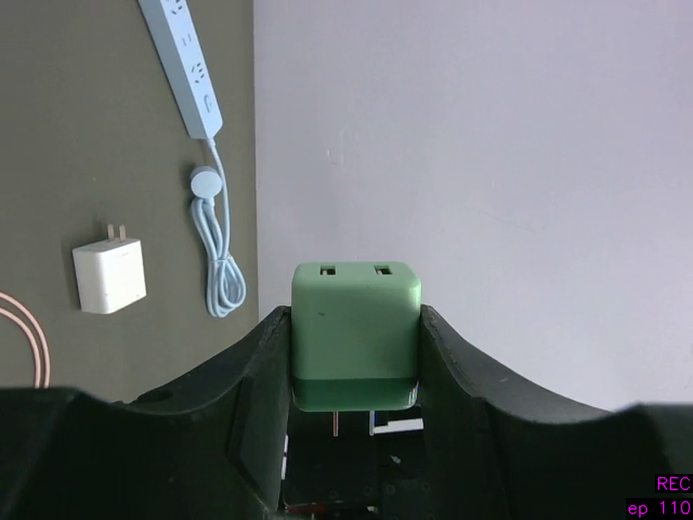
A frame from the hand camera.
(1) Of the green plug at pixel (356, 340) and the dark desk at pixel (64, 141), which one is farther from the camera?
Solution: The dark desk.
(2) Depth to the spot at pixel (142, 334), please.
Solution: 45.5 cm.
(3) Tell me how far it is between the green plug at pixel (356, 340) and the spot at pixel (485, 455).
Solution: 7.2 cm.
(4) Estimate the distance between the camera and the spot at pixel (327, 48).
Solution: 68.9 cm.
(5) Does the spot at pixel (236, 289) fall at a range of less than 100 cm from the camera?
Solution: Yep.
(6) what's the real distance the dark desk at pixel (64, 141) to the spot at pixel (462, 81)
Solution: 55.4 cm.
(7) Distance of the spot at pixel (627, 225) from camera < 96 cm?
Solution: Yep.
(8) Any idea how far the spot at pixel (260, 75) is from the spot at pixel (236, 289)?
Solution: 37.4 cm.
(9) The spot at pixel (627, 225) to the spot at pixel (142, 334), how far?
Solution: 71.5 cm.
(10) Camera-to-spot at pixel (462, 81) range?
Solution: 66.5 cm.
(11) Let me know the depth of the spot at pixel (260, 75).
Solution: 71.7 cm.
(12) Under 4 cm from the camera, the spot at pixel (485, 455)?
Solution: Nope.
